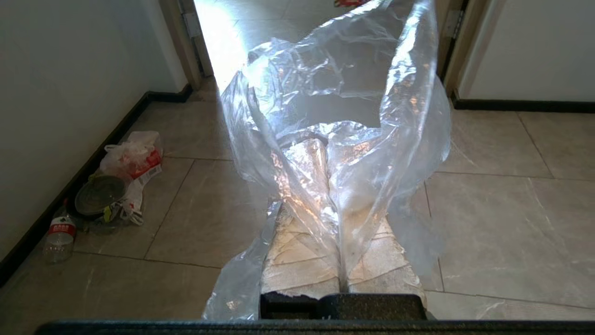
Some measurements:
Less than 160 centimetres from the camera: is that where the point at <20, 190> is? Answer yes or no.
yes

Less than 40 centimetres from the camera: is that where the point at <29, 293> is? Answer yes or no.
no

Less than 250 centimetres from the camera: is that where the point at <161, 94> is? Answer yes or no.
yes

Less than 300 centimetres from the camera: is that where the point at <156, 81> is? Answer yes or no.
yes

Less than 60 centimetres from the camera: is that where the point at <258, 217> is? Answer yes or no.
no

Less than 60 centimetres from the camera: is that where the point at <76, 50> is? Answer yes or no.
no

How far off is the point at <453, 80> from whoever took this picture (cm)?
124.5

